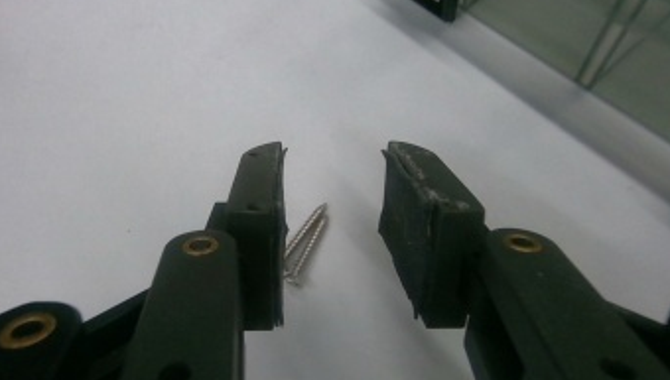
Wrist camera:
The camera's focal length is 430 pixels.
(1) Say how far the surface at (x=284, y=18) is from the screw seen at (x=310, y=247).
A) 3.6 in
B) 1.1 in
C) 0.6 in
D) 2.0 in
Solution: A
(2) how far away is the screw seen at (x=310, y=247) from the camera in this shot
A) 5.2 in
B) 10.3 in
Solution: A
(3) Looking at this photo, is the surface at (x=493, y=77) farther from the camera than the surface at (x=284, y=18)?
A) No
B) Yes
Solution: A
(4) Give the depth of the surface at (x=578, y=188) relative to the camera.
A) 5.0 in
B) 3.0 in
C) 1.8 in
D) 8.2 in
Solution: A
